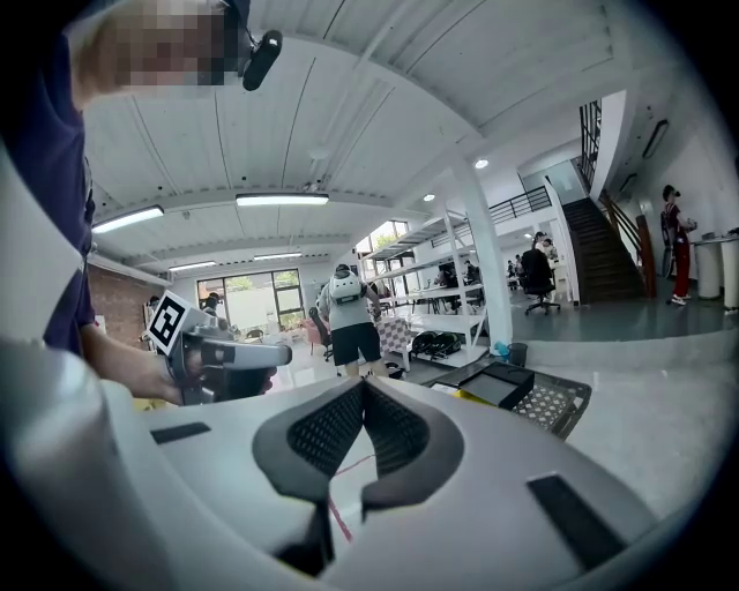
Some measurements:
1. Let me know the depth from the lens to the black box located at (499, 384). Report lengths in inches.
21.3in
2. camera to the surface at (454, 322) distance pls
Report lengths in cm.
203.9cm
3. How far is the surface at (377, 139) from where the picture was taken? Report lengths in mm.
1644mm
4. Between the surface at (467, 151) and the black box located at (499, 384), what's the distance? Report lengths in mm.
2510mm
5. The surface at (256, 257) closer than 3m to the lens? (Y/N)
N
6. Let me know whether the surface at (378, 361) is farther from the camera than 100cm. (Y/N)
Y
